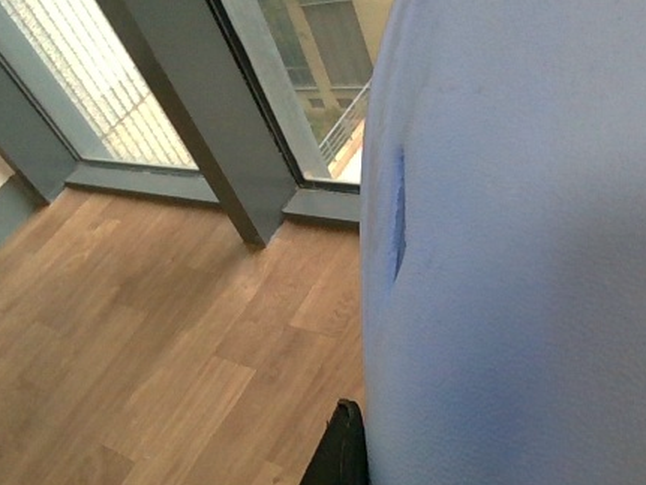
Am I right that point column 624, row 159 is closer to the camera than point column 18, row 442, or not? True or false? True
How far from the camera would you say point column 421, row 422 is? 0.071 m
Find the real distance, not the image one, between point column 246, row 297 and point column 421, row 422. 1.078 m
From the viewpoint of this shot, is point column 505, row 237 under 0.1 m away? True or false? True
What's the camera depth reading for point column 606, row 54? 0.088 m
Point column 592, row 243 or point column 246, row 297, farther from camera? Point column 246, row 297
